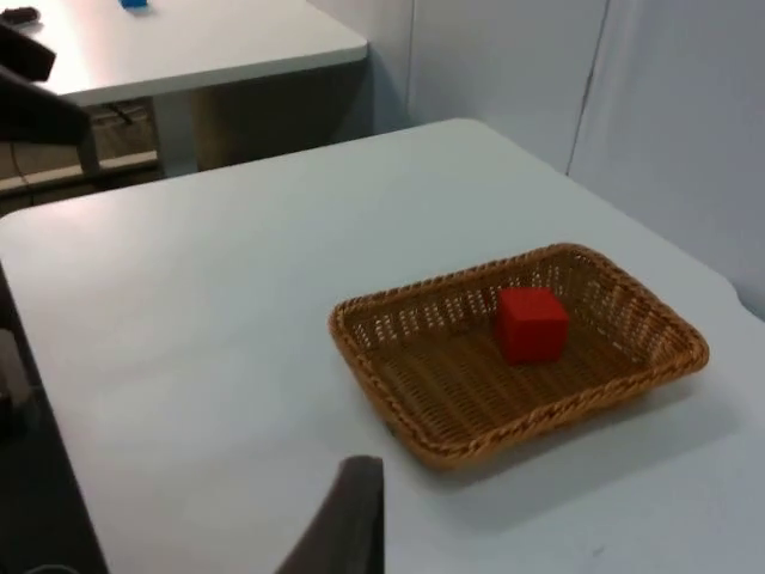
Of the red block at (x=532, y=319) and the basket at (x=418, y=347), which is smaller once you account for perspective? Answer: the red block
What should the robot do to move the red block at (x=532, y=319) to where the basket at (x=418, y=347) is? Give the distances along the camera's left/right, up/down and forward/back. Measure in cm. A rough figure will do. Answer: left by 10 centimeters, down by 3 centimeters, forward by 4 centimeters
